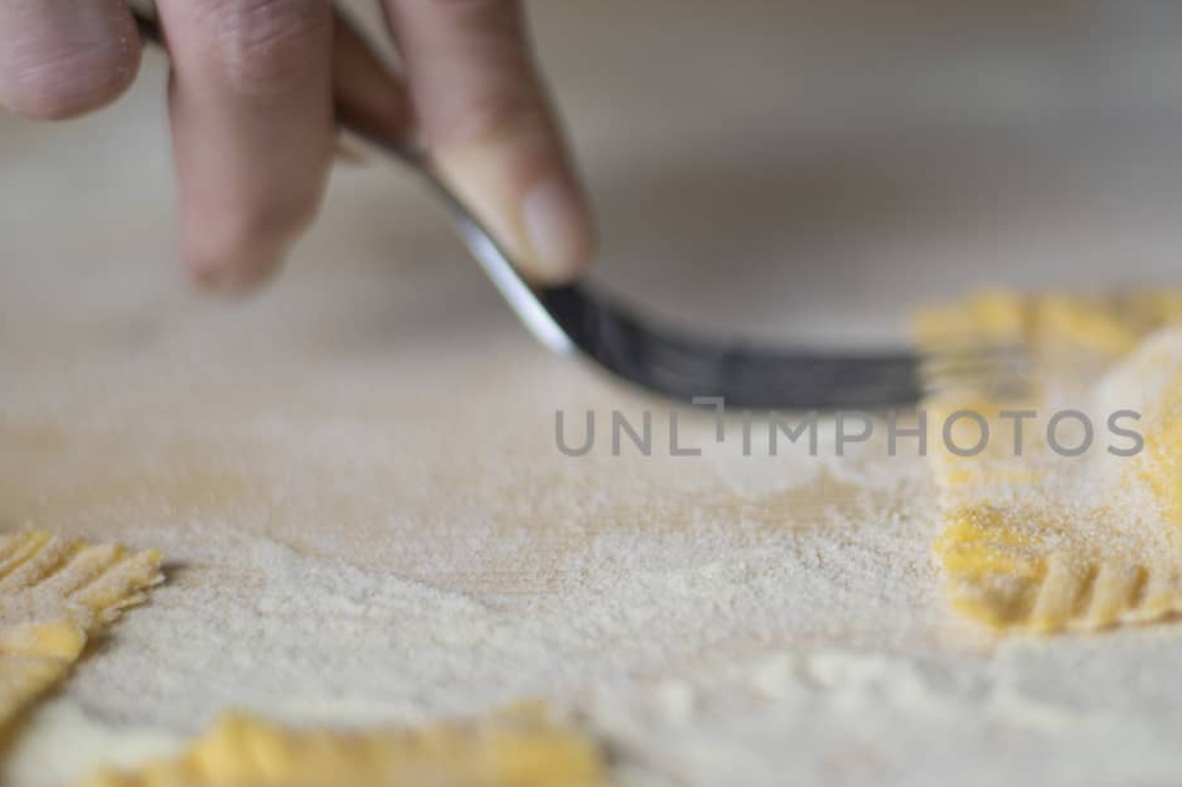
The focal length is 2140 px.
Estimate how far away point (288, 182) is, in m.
0.246
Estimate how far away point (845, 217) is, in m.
0.302
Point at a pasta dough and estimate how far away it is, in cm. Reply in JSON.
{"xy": [1144, 497], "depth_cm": 21.8}
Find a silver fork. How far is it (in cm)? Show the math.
Location: (653, 341)
Opposite edges: (132, 10), (990, 372)
Size in the image = sqrt((990 - 132)**2 + (372 - 10)**2) = 931 px
Actual size ~ 11.1 cm
Distance from the camera = focal length * actual size / size in the image = 2140 * 11.1 / 931 = 25.5 cm
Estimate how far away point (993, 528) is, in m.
0.216
